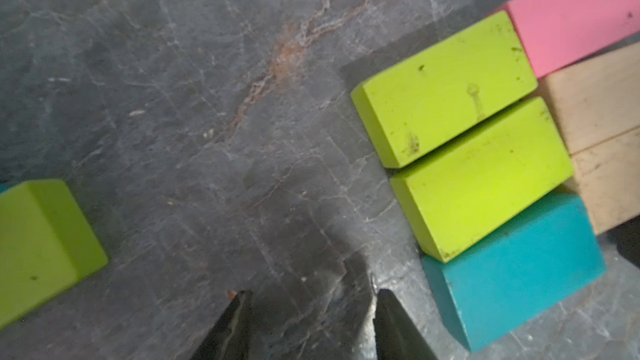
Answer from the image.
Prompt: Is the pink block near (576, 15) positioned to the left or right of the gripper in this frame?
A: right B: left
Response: A

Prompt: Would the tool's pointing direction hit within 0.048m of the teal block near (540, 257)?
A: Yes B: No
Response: B

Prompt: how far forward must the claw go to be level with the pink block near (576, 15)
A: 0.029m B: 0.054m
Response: B

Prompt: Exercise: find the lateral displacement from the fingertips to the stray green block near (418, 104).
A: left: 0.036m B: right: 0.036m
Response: B

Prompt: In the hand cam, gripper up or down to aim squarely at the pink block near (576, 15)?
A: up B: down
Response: A

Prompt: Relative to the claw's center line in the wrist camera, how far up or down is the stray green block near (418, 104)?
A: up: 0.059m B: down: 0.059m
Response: A

